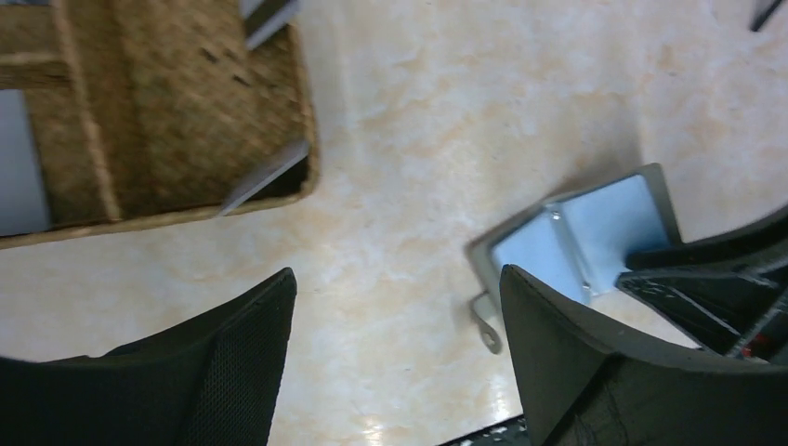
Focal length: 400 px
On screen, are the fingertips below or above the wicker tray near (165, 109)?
Below.
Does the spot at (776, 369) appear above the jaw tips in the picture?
No.
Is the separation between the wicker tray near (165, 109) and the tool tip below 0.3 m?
Yes.
